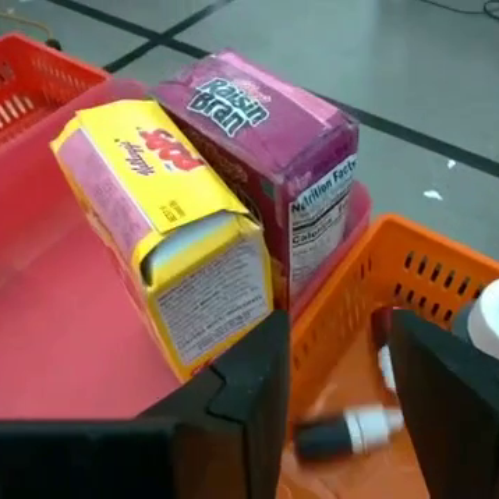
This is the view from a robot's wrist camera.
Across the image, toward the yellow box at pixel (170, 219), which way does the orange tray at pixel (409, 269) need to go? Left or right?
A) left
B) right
A

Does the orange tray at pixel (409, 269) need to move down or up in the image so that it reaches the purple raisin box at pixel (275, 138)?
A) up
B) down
A

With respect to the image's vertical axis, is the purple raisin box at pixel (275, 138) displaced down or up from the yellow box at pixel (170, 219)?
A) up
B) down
A

